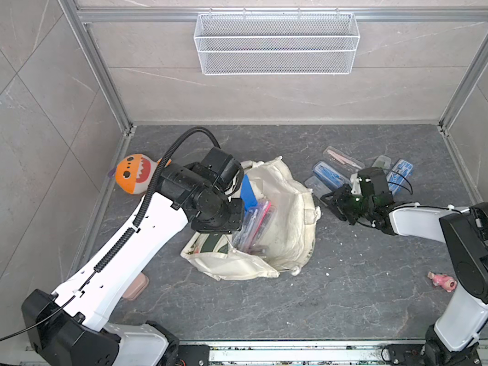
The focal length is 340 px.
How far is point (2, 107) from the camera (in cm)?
69.9
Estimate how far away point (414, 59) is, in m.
1.07
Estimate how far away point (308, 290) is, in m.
0.86
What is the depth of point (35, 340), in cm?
42.0
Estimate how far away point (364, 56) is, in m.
1.05
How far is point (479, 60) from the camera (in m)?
1.04
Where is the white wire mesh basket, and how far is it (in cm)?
(273, 47), 102.4 cm
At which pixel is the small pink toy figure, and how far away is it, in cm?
(444, 281), 84.2 cm
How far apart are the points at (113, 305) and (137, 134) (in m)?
0.86
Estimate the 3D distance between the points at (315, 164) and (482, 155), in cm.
54.1
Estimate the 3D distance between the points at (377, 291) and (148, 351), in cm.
55.4
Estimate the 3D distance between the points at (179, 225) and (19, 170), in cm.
51.5
